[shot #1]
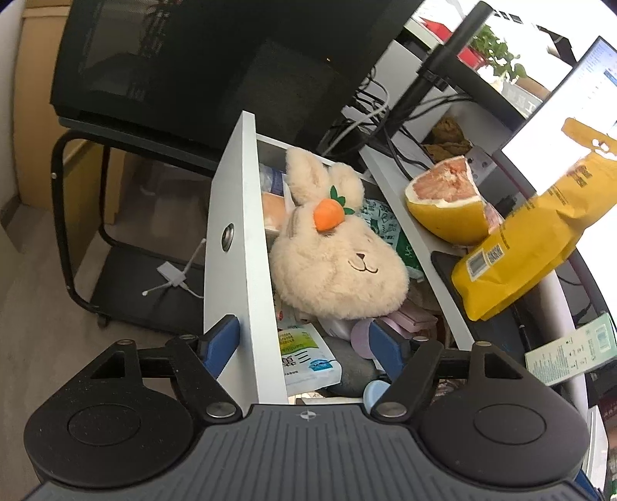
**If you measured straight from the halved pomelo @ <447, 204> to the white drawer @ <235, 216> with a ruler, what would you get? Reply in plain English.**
My estimate is 19.3 cm.

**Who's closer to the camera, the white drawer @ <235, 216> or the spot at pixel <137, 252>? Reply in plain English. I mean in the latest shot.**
I'd say the white drawer @ <235, 216>.

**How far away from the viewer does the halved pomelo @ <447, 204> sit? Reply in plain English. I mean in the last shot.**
The camera is 25.0 cm from the halved pomelo @ <447, 204>.

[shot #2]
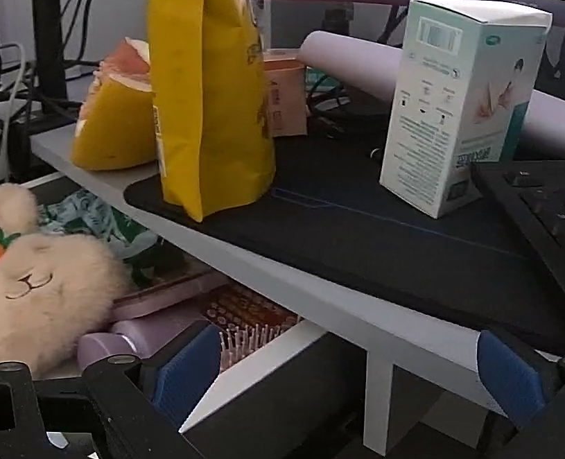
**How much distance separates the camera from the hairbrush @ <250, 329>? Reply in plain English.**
It's roughly 30.9 cm from the lens.

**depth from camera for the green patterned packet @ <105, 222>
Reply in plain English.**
I'd say 40.2 cm.

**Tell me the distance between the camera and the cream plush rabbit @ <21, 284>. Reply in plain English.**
I'd say 29.3 cm.

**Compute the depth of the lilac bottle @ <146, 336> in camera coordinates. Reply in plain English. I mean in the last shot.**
Roughly 28.6 cm from the viewpoint.

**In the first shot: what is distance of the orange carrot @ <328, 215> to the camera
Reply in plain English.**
About 25.9 cm.

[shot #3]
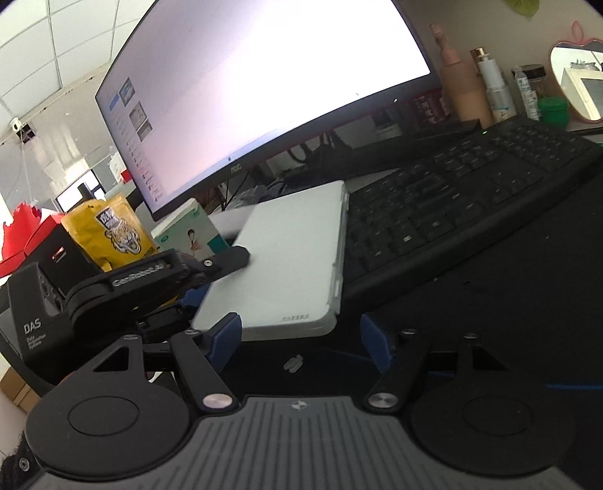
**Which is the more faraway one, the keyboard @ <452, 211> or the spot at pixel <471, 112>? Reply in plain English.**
I think the spot at pixel <471, 112>.

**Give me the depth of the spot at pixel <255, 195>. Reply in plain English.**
The spot at pixel <255, 195> sits about 65.2 cm away.

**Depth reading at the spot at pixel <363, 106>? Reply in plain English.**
About 27.3 cm.

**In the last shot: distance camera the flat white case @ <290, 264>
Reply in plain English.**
Somewhere near 18.6 cm.

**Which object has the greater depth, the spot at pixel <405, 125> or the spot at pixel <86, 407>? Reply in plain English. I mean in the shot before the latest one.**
That would be the spot at pixel <405, 125>.

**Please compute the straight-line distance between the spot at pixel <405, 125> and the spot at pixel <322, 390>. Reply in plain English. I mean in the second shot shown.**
approx 14.4 cm

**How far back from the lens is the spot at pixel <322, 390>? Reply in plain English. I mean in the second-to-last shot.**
About 25.4 cm from the camera.

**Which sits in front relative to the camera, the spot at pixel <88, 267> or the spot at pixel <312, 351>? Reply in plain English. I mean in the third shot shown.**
It looks like the spot at pixel <312, 351> is nearer.

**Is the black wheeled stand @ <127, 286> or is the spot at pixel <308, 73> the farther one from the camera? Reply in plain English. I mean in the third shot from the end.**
The black wheeled stand @ <127, 286> lies farther out.

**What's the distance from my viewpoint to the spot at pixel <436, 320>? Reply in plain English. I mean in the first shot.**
Around 28.6 cm.

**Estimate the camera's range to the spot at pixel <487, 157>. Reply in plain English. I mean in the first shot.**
61.1 cm from the camera.

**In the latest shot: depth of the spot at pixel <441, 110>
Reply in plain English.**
34.9 cm from the camera.

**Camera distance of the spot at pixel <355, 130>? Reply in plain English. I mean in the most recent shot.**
Depth: 45.1 cm.

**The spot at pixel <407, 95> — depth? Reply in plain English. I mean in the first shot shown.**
Estimated at 37.8 cm.

